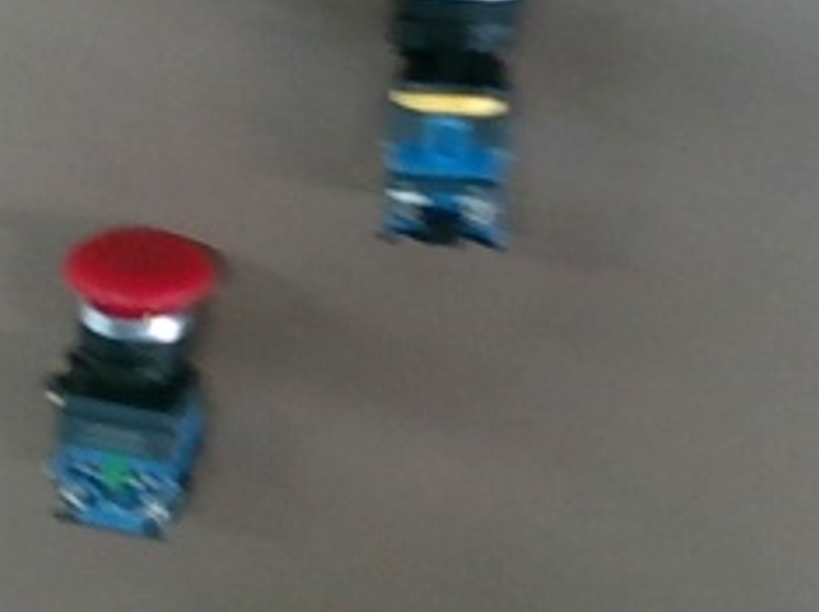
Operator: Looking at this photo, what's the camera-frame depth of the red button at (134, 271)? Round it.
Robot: The red button at (134, 271) sits about 35cm away.
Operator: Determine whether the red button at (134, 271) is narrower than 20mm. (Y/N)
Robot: N
